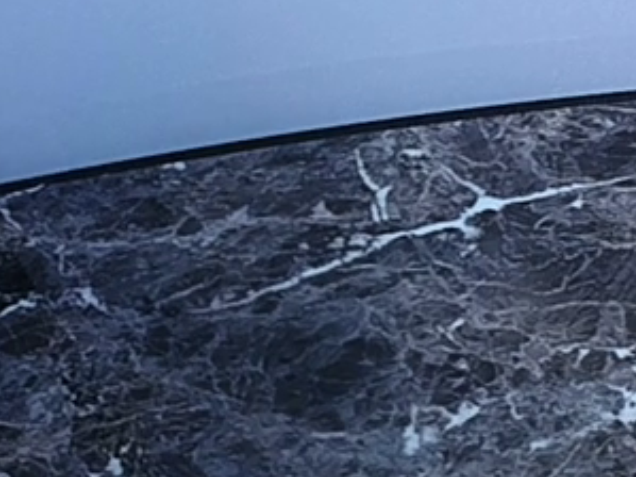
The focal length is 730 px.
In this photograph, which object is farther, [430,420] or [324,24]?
[324,24]

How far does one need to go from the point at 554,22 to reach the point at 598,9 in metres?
0.036

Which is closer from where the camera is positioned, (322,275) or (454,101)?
(322,275)

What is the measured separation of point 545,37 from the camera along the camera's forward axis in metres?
0.502

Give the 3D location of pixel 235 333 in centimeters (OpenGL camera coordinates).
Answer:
(-4.6, -5.3, -40.5)

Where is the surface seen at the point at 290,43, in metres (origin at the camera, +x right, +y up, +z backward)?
(-0.018, 0.135, -0.494)

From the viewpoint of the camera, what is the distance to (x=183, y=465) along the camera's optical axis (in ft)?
1.154

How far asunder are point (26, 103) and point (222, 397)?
280mm

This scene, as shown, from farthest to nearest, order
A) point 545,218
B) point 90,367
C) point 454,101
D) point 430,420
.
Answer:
point 454,101 → point 545,218 → point 90,367 → point 430,420

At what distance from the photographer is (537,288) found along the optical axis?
1.319ft

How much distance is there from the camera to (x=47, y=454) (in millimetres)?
362

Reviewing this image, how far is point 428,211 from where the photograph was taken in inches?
17.77

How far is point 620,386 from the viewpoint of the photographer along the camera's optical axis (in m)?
0.352

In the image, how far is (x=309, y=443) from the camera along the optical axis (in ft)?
1.157

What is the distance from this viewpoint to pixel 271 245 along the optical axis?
44.8cm

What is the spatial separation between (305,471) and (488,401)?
3.87 inches

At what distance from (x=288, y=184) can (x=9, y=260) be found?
7.77 inches

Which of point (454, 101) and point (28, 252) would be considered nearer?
point (28, 252)

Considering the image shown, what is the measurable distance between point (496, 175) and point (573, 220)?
0.200 feet

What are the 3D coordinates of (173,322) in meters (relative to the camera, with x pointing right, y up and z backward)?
(-0.084, -0.049, -0.415)

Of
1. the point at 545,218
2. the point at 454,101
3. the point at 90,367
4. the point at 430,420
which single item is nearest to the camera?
the point at 430,420

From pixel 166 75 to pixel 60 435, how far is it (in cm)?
26.2

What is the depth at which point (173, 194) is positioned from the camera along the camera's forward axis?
49.0cm
